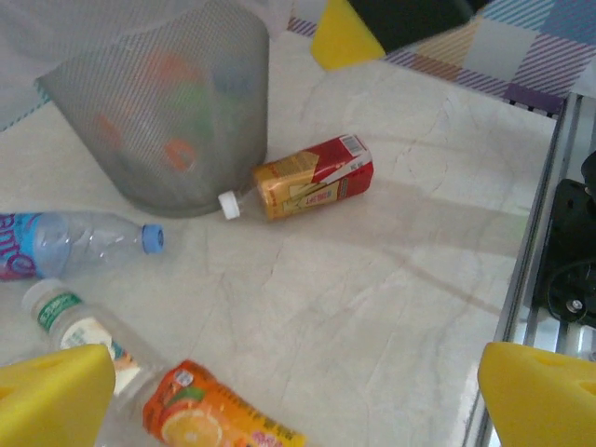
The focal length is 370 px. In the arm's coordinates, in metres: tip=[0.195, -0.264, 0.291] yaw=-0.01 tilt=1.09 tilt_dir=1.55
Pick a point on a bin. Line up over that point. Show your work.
Bin: pixel (177, 121)
Going straight down, the gripper lands: below the image
Error right in the image ≈ -0.101 m
Error up in the image ≈ 0.242 m
Image right, in the arm's axes = (cos(yaw), sin(yaw)) = (cos(-0.01), sin(-0.01)) = (1.000, -0.010)
Image up, in the arm's axes = (-sin(yaw), cos(yaw)) = (0.010, 1.000)
Move = error right * image right + error up * image up = -0.101 * (1.000, -0.010) + 0.242 * (0.010, 1.000) = (-0.099, 0.243) m
New position = tip + move = (0.195, -0.264) + (-0.099, 0.243) = (0.096, -0.021) m
Distance to move = sqrt((-0.099)^2 + 0.243^2) = 0.262 m
Lined up to begin with (within 0.02 m)? 0.262 >= 0.02, so no
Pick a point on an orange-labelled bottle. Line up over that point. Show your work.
Orange-labelled bottle: pixel (209, 419)
Going straight down, the gripper lands: below the image
Error right in the image ≈ -0.062 m
Error up in the image ≈ 0.018 m
Image right, in the arm's axes = (cos(yaw), sin(yaw)) = (cos(-0.01), sin(-0.01)) = (1.000, -0.010)
Image up, in the arm's axes = (-sin(yaw), cos(yaw)) = (0.010, 1.000)
Move = error right * image right + error up * image up = -0.062 * (1.000, -0.010) + 0.018 * (0.010, 1.000) = (-0.062, 0.019) m
New position = tip + move = (0.195, -0.264) + (-0.062, 0.019) = (0.133, -0.245) m
Distance to move = sqrt((-0.062)^2 + 0.019^2) = 0.065 m
Lined up to begin with (within 0.02 m)? 0.065 >= 0.02, so no
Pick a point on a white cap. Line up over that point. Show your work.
White cap: pixel (229, 205)
Going straight down, the gripper lands: below the image
Error right in the image ≈ -0.068 m
Error up in the image ≈ 0.233 m
Image right, in the arm's axes = (cos(yaw), sin(yaw)) = (cos(-0.01), sin(-0.01)) = (1.000, -0.010)
Image up, in the arm's axes = (-sin(yaw), cos(yaw)) = (0.010, 1.000)
Move = error right * image right + error up * image up = -0.068 * (1.000, -0.010) + 0.233 * (0.010, 1.000) = (-0.066, 0.234) m
New position = tip + move = (0.195, -0.264) + (-0.066, 0.234) = (0.129, -0.030) m
Distance to move = sqrt((-0.066)^2 + 0.234^2) = 0.243 m
Lined up to begin with (within 0.02 m)? 0.243 >= 0.02, so no
